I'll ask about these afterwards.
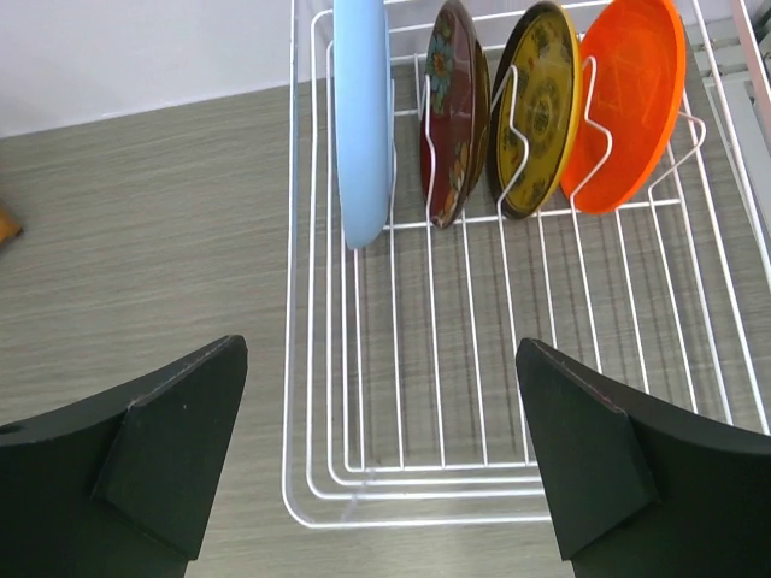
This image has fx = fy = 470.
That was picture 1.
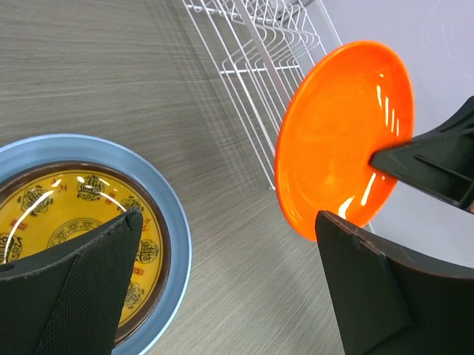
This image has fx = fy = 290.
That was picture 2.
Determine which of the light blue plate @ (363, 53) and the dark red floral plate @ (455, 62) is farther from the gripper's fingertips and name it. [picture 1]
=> The dark red floral plate.
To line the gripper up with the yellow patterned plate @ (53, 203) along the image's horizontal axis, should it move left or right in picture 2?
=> Left.
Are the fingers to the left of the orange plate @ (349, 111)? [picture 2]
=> Yes.
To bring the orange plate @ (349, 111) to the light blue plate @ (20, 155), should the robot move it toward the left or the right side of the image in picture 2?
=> Left.
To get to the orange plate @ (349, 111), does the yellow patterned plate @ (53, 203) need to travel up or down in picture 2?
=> Up.
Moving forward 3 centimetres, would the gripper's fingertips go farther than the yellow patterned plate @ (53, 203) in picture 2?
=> No.
